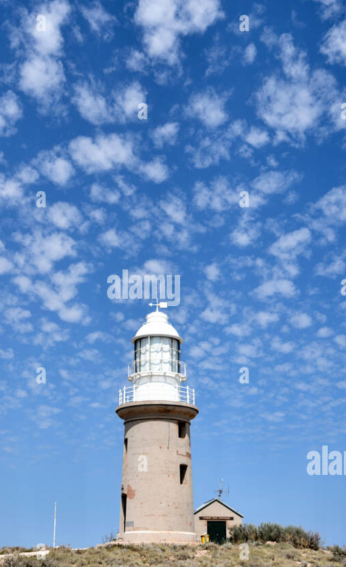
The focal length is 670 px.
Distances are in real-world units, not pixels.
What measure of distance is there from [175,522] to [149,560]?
6.98 metres

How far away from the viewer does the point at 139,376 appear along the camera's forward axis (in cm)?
3141

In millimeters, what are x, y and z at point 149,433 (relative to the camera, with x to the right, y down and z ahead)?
(-1044, 6851, 29988)

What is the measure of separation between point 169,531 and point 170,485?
1.96m

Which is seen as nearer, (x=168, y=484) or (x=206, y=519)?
(x=168, y=484)

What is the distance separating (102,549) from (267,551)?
7468mm

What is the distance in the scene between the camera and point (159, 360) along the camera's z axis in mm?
31424

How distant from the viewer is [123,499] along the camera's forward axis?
30795 millimetres

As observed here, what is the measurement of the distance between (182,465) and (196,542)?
344 cm

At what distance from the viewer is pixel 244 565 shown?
23989mm

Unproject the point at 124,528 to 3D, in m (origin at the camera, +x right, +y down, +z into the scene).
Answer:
(-2.23, 11.26, 30.06)

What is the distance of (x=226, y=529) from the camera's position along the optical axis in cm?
4342

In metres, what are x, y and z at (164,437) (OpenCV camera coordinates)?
(-0.40, 6.99, 29.95)

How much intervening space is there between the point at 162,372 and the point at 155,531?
7030mm

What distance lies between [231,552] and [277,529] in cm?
681

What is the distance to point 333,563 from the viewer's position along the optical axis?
83.5ft

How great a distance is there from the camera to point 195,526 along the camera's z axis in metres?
43.1

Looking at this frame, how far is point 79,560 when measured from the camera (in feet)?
69.1

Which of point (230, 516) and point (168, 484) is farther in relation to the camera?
point (230, 516)

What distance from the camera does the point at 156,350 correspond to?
103ft
